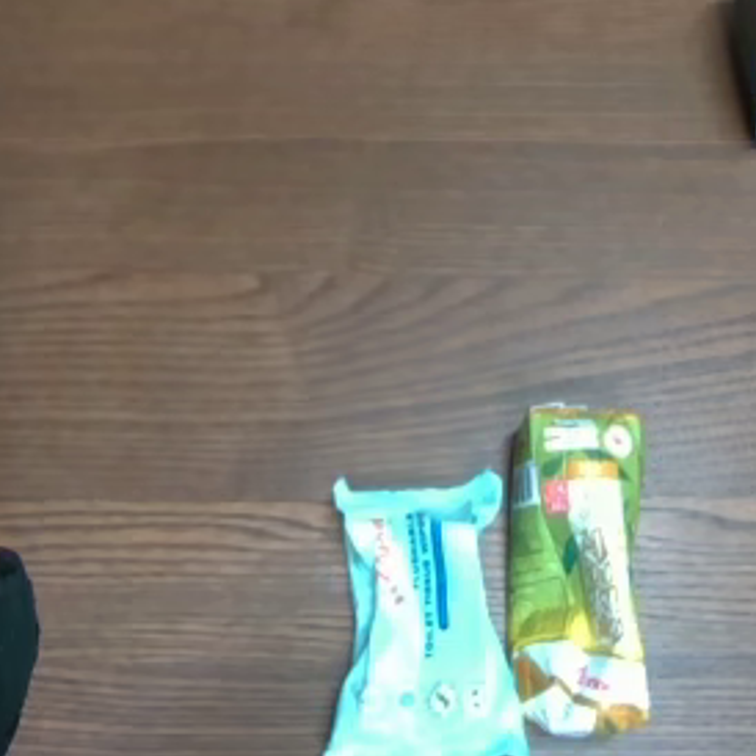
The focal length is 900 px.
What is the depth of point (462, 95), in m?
0.537
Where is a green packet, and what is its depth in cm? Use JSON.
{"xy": [580, 448], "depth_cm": 39.9}
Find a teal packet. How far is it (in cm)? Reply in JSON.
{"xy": [426, 721], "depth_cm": 36.6}
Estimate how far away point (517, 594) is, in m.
0.392
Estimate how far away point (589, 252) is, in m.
0.496
